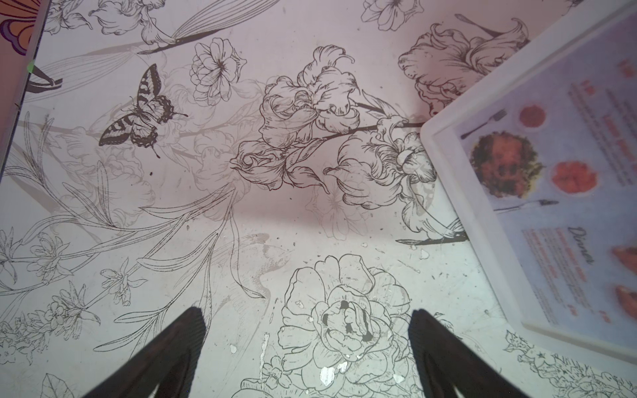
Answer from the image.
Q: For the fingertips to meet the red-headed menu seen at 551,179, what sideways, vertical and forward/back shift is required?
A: 5.2 inches to the right / 1.6 inches up / 1.9 inches forward
